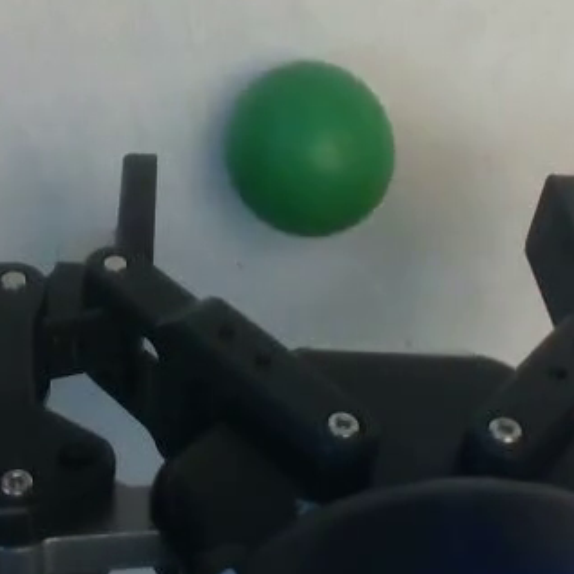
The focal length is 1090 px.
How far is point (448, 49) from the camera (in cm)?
28.7
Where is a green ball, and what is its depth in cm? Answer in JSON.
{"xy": [313, 145], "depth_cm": 25.9}
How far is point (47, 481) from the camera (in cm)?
14.5
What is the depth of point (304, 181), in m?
0.263
